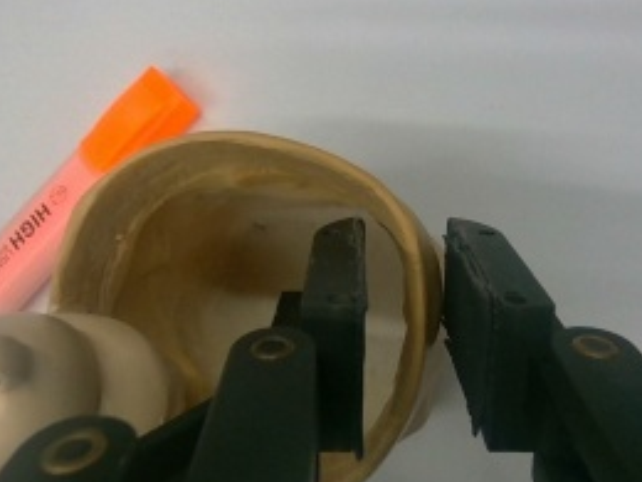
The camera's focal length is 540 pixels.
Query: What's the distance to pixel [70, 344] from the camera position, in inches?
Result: approx. 3.1 in
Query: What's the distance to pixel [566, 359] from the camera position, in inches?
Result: approx. 2.6 in
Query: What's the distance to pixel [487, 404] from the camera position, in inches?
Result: approx. 3.0 in
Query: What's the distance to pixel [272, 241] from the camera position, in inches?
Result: approx. 5.9 in
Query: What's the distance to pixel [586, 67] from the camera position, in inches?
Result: approx. 6.0 in
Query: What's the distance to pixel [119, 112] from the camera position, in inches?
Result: approx. 7.4 in
